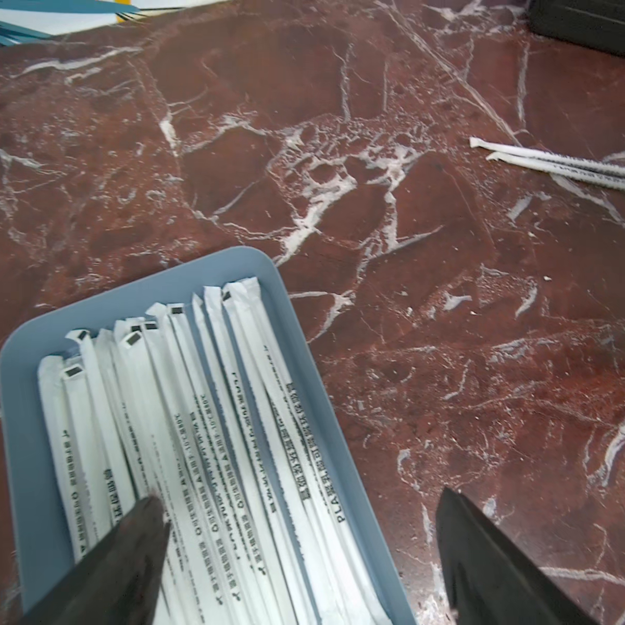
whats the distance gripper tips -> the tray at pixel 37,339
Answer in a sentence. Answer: The straight-line distance between the gripper tips and the tray at pixel 37,339 is 0.228 meters.
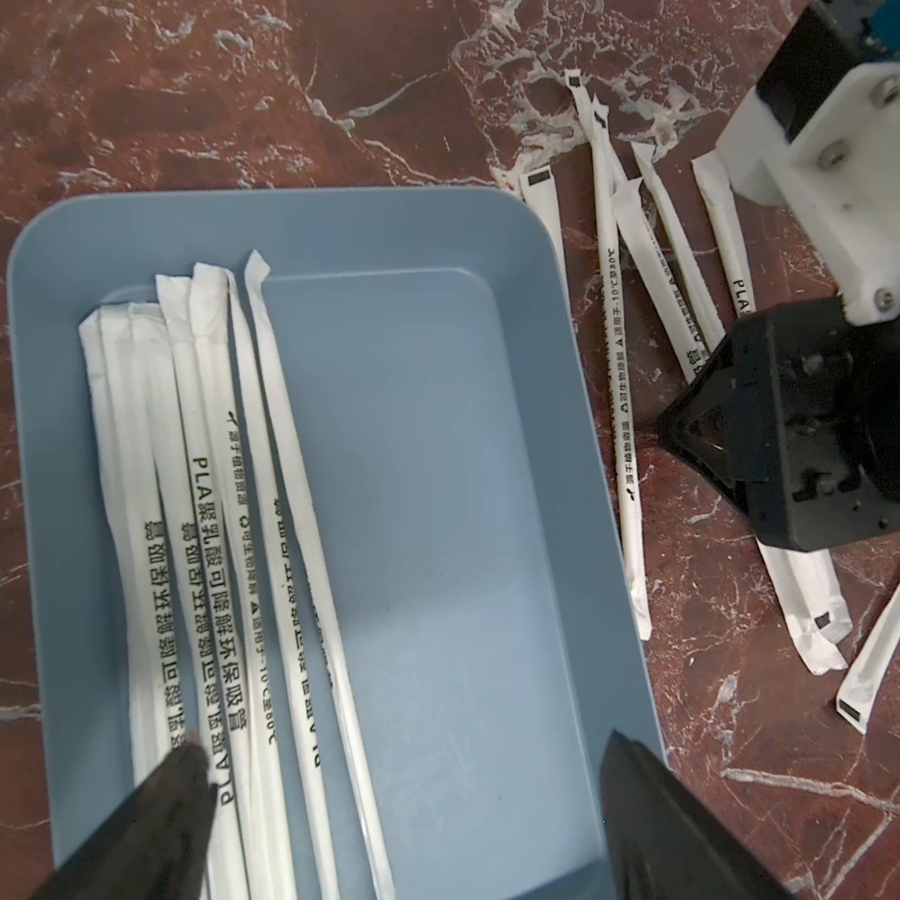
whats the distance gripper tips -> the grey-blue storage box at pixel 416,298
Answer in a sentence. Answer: The straight-line distance between the gripper tips and the grey-blue storage box at pixel 416,298 is 0.178 meters.
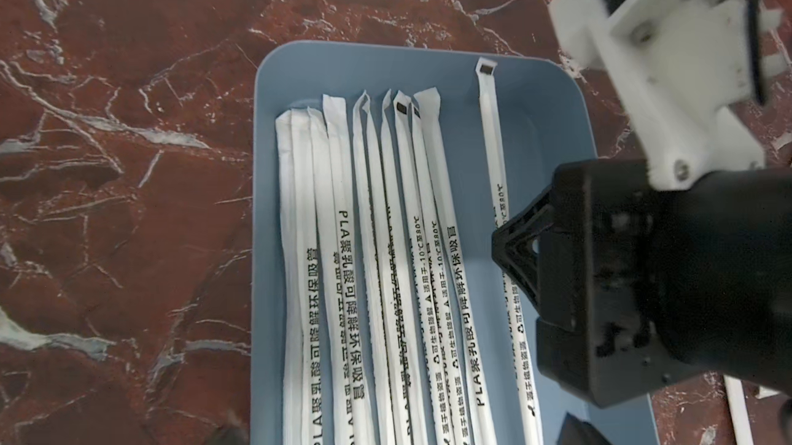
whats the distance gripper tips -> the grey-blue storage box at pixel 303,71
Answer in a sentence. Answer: The straight-line distance between the gripper tips and the grey-blue storage box at pixel 303,71 is 0.180 meters.
